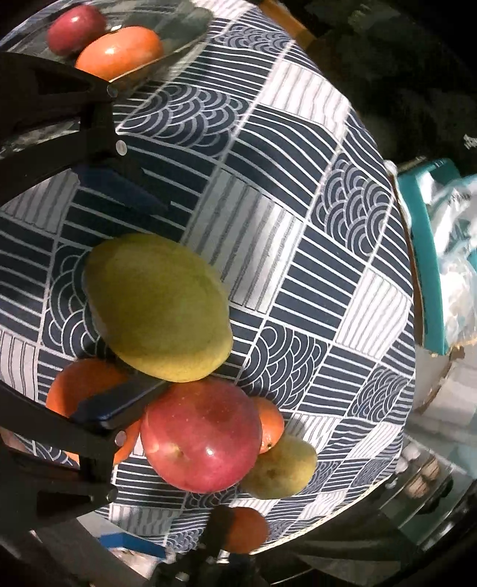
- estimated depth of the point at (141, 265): 0.083 m
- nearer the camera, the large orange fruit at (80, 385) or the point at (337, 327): the large orange fruit at (80, 385)
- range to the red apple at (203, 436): 0.093 m
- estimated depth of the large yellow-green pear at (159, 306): 0.081 m
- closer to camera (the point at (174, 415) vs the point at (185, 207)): the point at (174, 415)
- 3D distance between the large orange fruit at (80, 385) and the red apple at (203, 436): 0.065 m
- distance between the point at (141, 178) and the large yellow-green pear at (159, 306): 0.053 m
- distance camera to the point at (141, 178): 0.080 m
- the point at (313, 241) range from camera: 0.154 m
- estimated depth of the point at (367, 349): 0.188 m
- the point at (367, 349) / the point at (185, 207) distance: 0.204 m
